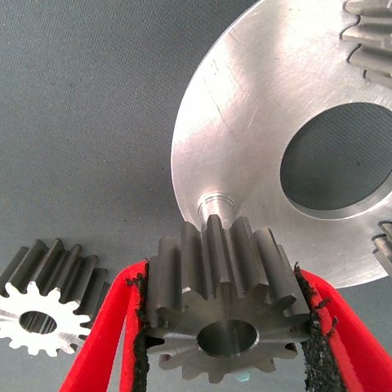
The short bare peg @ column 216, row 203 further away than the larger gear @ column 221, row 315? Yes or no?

yes

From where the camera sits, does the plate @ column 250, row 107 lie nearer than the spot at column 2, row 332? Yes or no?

yes

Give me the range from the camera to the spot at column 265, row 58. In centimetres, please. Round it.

It's 11 cm away.

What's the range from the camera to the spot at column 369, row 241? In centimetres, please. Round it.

About 15 cm from the camera.

